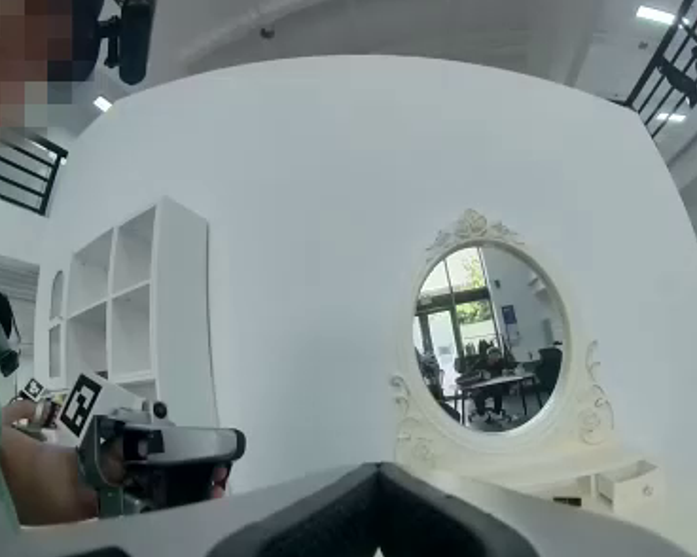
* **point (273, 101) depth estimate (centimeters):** 124.1
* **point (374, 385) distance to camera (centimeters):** 79.7
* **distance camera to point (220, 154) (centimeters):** 125.1
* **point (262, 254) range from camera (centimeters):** 103.9
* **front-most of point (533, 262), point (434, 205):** point (533, 262)
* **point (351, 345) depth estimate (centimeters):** 85.0
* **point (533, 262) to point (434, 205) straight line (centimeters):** 34.7
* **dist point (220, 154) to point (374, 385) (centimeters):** 119.0
